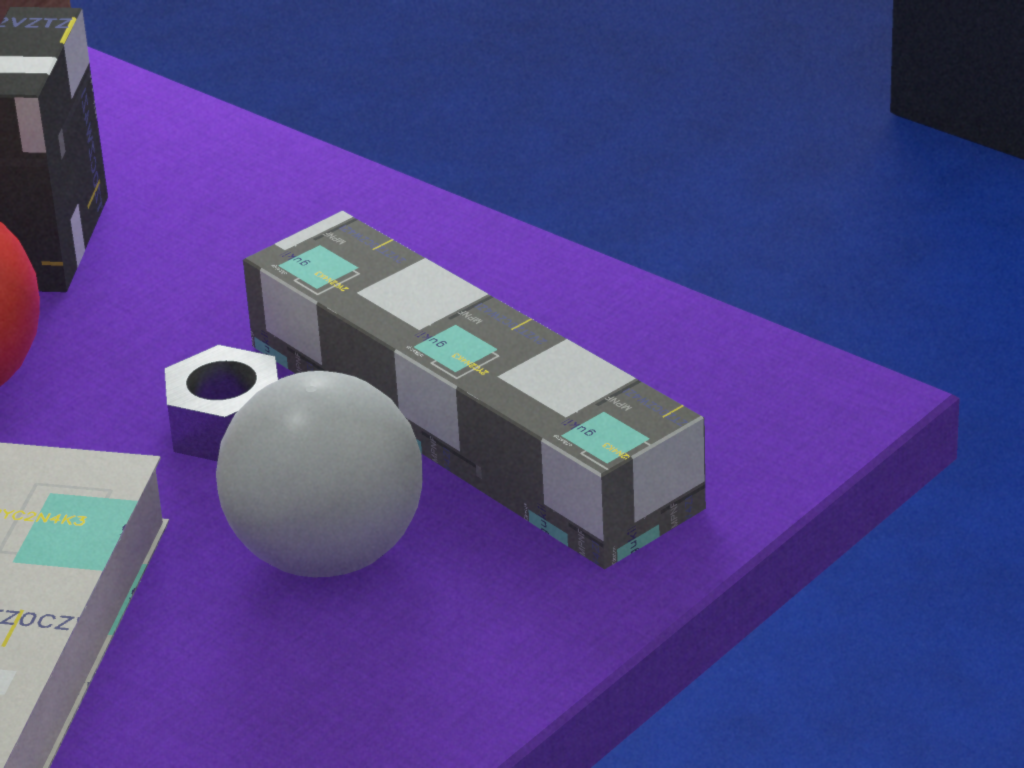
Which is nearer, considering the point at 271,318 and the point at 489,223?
the point at 271,318

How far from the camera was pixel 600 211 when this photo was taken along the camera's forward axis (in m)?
2.578

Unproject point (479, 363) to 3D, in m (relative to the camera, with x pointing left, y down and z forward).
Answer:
(0.011, -0.007, 1.043)

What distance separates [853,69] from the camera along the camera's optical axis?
2.758 metres

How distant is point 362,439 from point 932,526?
1.277 meters

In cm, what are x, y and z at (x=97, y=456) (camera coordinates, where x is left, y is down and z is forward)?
(13.8, 2.4, 102.9)

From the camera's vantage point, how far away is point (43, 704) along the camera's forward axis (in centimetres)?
93.7

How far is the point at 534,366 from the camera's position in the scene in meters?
1.040

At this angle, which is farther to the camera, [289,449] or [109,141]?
[109,141]

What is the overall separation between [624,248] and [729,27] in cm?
38.8

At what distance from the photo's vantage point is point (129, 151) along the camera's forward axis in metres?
1.250

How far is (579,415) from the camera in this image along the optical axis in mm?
1015

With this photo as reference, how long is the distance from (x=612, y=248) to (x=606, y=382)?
1.504m

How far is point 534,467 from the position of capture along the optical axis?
101.5 cm

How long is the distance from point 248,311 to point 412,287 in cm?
7.0

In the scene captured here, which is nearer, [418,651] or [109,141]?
[418,651]

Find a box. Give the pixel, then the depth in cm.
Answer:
(49, 140), 113.3 cm

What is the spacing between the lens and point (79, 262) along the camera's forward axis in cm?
117.9
